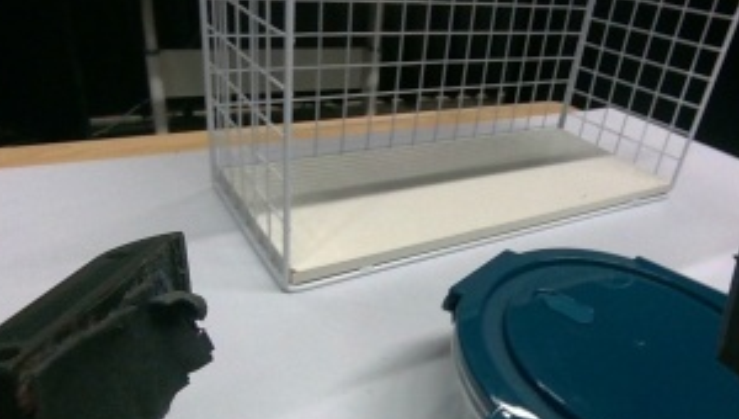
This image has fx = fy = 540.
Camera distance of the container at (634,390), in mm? 188 mm.
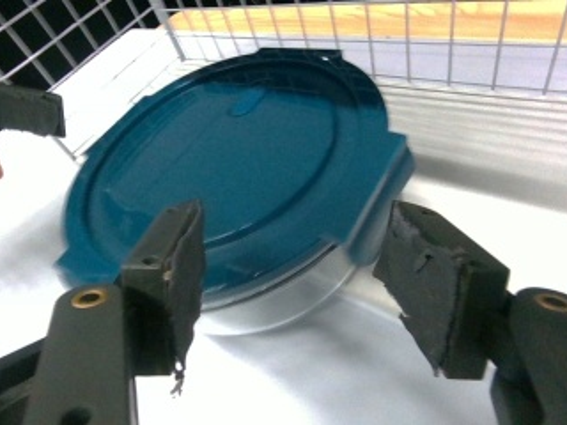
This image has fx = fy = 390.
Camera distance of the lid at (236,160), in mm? 158 mm.
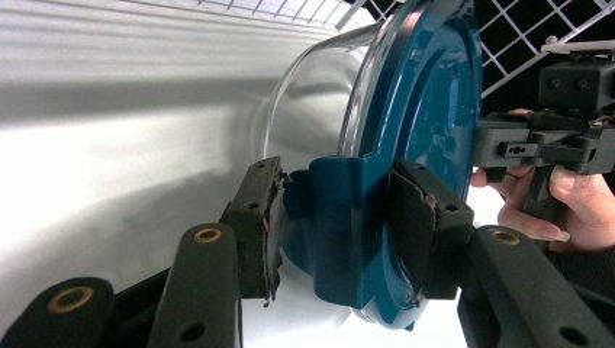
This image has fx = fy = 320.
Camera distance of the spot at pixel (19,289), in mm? 93 mm.
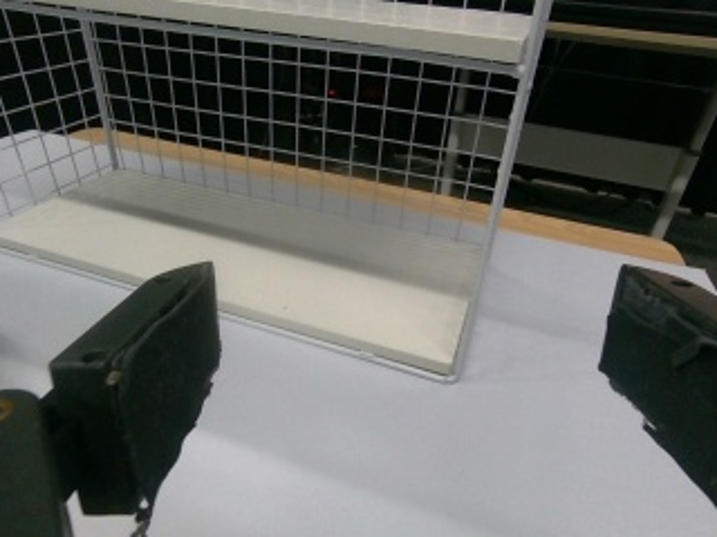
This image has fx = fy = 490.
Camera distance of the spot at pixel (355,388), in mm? 302 mm.
